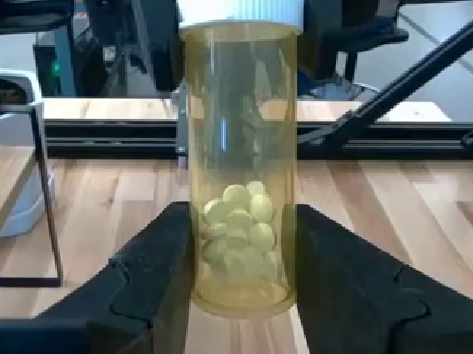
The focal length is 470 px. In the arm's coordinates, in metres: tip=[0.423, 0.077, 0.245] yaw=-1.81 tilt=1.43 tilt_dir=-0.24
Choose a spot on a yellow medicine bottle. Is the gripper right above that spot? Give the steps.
Yellow medicine bottle: pixel (239, 18)
Spot straight below the gripper: (249, 227)
Error right in the image ≈ -0.003 m
Error up in the image ≈ 0.005 m
Image right, in the arm's axes = (cos(yaw), sin(yaw)) = (cos(-1.81), sin(-1.81)) = (-0.237, -0.972)
Image up, in the arm's axes = (-sin(yaw), cos(yaw)) = (0.972, -0.237)
Move = error right * image right + error up * image up = -0.003 * (-0.237, -0.972) + 0.005 * (0.972, -0.237) = (0.006, 0.002) m
Goal = tip + move = (0.423, 0.077) + (0.006, 0.002) = (0.429, 0.079) m
Distance to move = sqrt(0.006^2 + 0.002^2) = 0.006 m
Lined up (within 0.02 m)? 0.006 < 0.02, so yes
